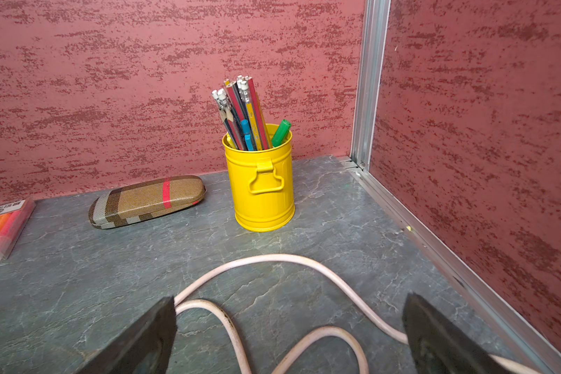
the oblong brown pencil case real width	5.6 centimeters
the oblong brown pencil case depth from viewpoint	34.3 centimeters
